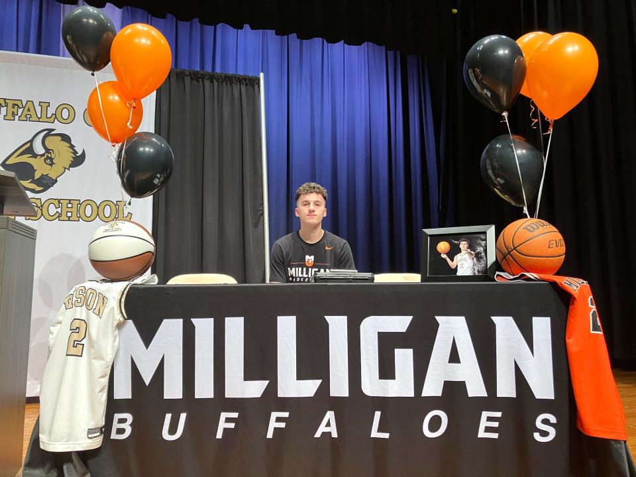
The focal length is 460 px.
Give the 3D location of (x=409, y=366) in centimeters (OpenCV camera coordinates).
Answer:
(34, 48, 170)

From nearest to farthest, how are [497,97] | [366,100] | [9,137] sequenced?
[497,97], [9,137], [366,100]

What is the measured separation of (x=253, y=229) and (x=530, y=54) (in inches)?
108

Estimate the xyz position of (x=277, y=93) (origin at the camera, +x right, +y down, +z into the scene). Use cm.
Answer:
(-42, -152, 480)

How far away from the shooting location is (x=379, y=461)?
1.65 metres

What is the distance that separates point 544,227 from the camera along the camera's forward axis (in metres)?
1.82

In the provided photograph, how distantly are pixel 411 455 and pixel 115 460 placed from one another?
1.06m

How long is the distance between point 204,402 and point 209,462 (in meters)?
0.21

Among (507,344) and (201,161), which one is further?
(201,161)

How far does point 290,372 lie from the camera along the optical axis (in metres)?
1.70

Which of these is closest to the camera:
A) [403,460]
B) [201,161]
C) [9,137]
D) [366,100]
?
[403,460]

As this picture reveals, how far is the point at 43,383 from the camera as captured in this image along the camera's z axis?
1.65 metres

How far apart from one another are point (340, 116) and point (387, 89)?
0.68 metres

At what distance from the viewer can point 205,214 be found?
13.9ft

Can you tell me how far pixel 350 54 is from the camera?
5090 mm

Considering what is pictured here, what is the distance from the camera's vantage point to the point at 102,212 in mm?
3729

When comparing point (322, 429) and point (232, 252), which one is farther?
point (232, 252)

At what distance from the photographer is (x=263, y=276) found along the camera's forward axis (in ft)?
14.1

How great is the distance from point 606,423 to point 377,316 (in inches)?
33.5

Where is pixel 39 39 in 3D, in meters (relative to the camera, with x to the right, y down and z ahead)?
(-2.52, -1.80, 4.14)

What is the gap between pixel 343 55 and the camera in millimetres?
5055

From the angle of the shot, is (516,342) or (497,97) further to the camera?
(497,97)

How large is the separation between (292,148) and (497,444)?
3702 mm
